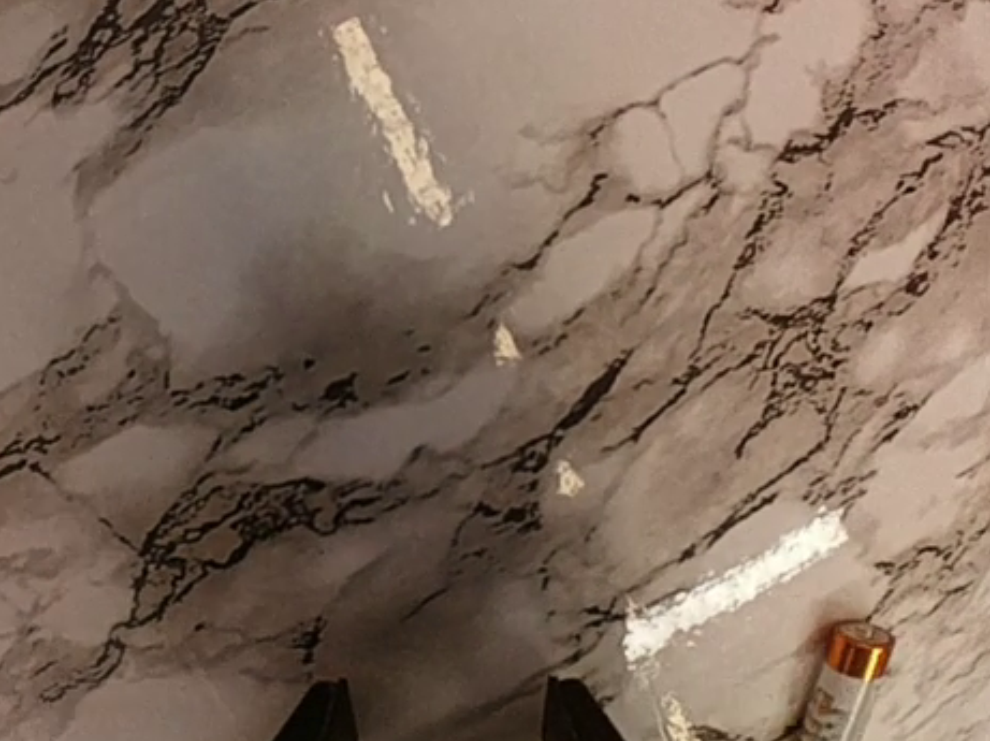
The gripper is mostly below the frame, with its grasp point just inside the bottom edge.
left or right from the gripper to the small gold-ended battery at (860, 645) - Right
